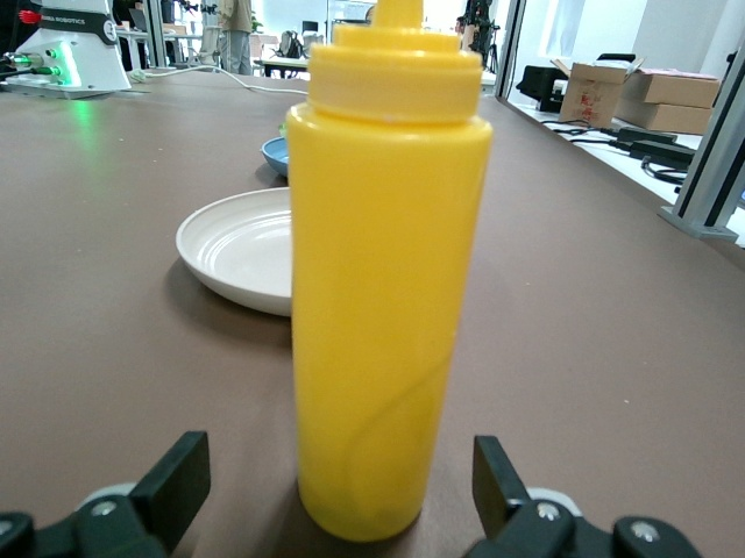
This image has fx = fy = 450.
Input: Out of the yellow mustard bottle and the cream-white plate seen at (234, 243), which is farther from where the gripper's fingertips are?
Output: cream-white plate
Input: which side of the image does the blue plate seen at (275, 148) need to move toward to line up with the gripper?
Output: right
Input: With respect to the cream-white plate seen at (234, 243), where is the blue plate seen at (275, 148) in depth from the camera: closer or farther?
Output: farther
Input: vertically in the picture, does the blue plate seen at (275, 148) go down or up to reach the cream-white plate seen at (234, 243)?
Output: down
